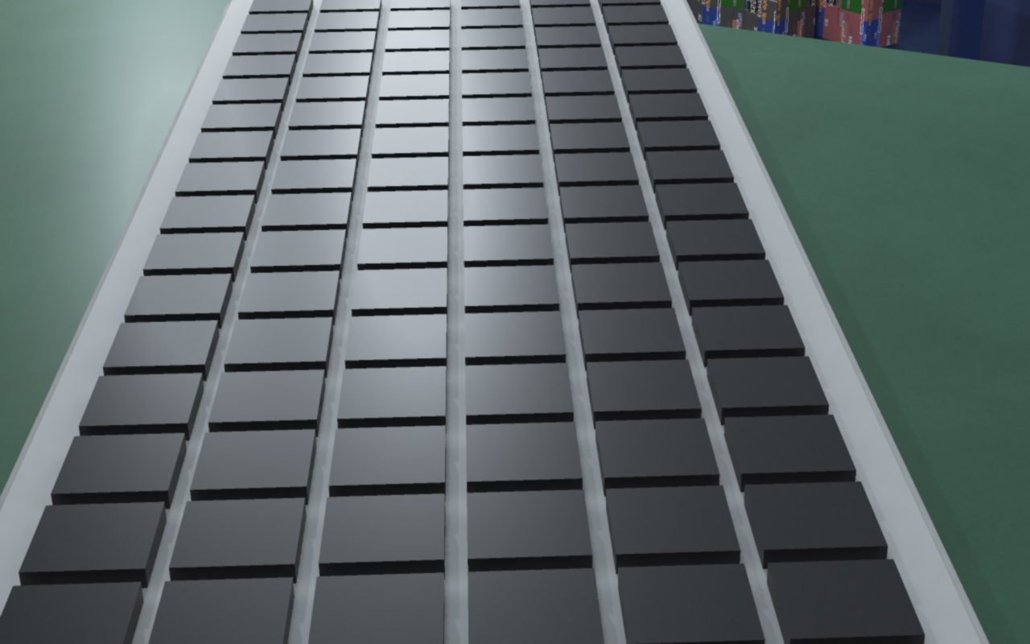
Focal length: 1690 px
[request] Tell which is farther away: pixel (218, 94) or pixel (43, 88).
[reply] pixel (43, 88)
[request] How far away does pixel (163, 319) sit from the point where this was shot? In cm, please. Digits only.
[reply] 28.4
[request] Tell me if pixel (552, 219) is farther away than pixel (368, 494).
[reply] Yes
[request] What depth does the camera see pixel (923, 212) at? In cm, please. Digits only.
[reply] 36.4
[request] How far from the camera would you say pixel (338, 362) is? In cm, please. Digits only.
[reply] 27.3
